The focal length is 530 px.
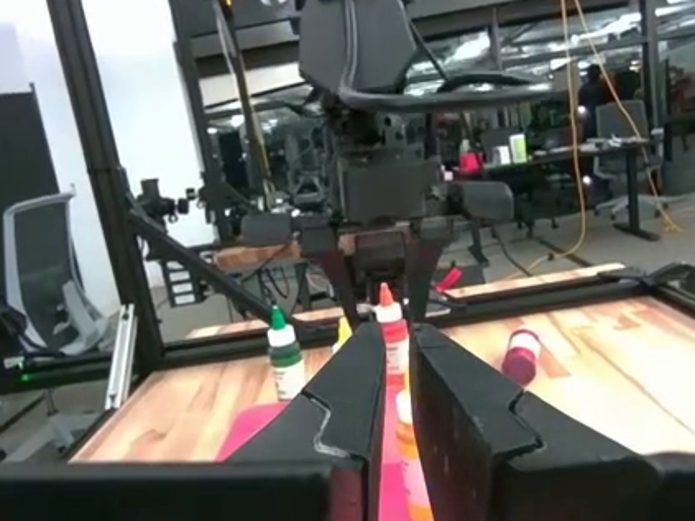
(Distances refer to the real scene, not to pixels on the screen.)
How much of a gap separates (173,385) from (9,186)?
295.3cm

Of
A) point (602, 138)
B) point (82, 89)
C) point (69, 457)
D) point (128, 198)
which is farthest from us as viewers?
point (602, 138)

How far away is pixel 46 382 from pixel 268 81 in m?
4.920

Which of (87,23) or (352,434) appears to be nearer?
(352,434)

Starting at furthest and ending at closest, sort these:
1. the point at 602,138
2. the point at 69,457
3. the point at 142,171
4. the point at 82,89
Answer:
the point at 602,138 → the point at 142,171 → the point at 82,89 → the point at 69,457

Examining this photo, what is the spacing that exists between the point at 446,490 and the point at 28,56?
13.137 feet

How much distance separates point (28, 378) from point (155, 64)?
10.659 ft

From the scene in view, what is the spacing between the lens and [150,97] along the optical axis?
3.587m

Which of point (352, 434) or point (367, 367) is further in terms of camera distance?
point (367, 367)

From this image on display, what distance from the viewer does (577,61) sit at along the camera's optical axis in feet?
15.435

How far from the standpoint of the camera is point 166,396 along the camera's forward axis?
0.695 m

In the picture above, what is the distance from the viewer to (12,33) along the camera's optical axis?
3.272 m

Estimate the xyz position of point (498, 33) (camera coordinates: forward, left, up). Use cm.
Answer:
(473.6, -135.1, 202.2)

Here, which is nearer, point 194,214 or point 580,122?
point 194,214

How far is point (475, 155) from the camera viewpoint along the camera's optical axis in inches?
181.85

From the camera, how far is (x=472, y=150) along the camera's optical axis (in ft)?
15.485

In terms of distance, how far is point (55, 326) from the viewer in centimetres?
204.0

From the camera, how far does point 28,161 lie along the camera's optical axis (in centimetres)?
314.4

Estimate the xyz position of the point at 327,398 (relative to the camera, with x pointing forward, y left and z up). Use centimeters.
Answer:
(7.3, 0.3, -1.9)

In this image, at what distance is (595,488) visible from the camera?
0.043 metres

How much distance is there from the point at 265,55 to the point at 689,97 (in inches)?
154.83

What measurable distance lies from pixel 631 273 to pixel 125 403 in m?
0.736

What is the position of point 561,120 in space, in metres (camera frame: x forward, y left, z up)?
(4.718, -1.902, 1.242)
